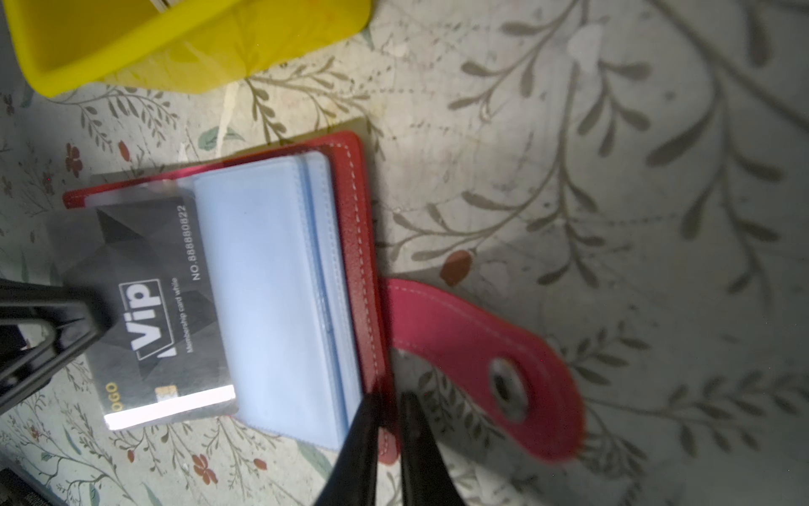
To be in line with the snap strap located at [473, 350], the fingertips should slide 0.022 m to the right.
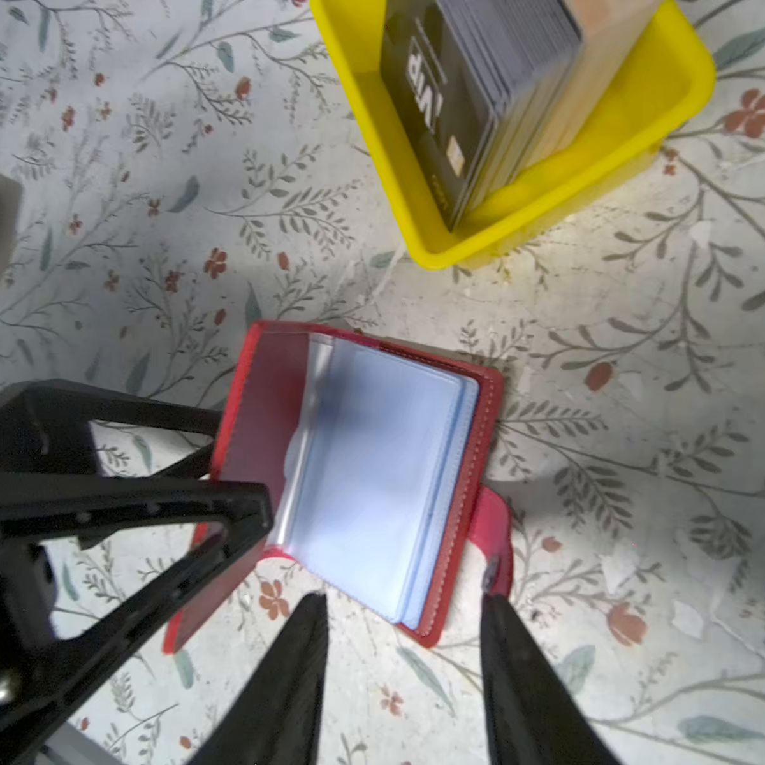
To be in line with the yellow tray located at [575, 193], the fingertips should slide 0.048 m to the right.
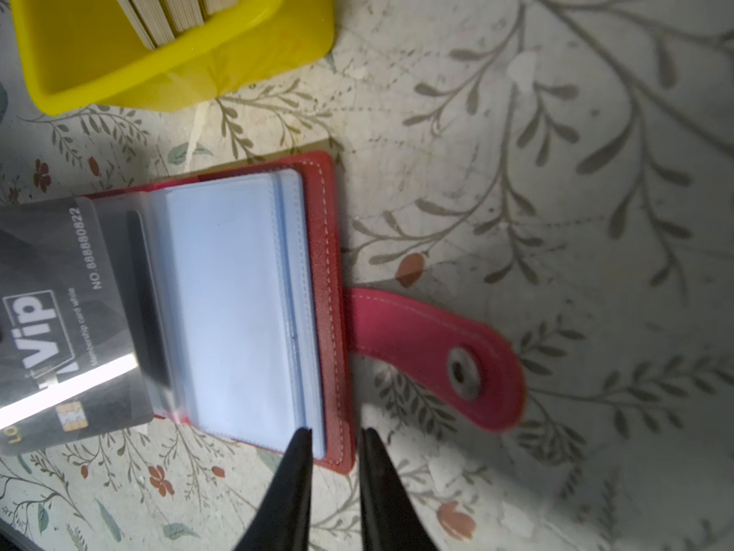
To be in line with the open card holder located at [326, 267], the fingertips should slide 0.005 m to the left.
